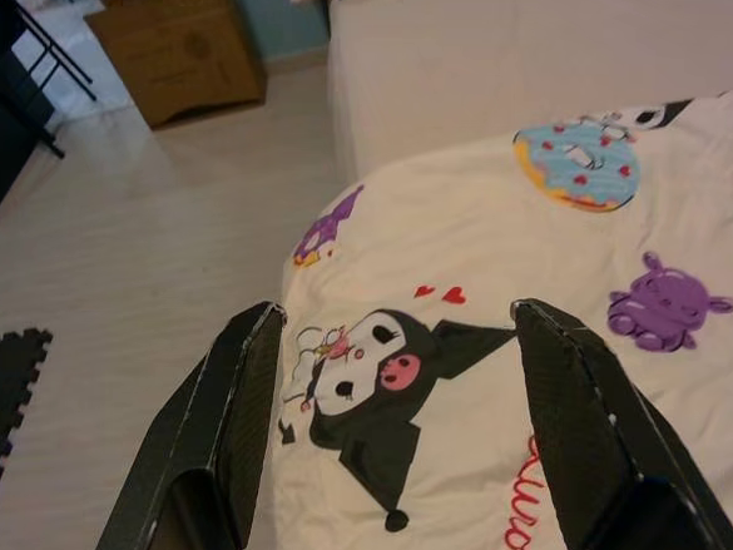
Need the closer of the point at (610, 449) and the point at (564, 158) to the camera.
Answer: The point at (610, 449), it seems.
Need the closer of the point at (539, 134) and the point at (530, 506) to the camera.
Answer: The point at (530, 506), it seems.
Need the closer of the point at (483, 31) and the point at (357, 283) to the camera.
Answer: The point at (357, 283), it seems.
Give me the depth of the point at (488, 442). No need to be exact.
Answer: It's 0.43 metres away.
